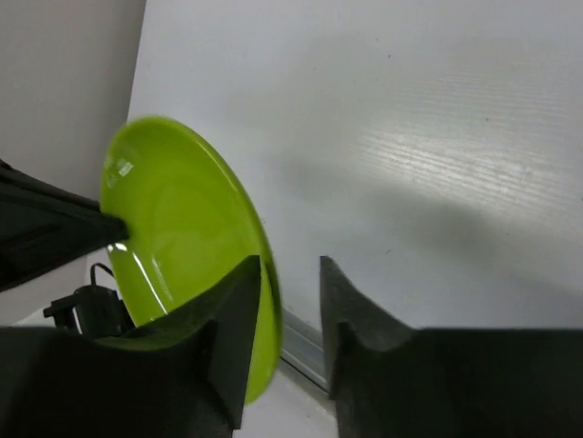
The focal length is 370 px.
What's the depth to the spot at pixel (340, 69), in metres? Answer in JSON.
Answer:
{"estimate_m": 0.377}
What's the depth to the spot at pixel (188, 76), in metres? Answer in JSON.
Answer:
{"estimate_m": 0.554}
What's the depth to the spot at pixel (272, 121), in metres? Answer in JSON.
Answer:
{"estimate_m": 0.439}
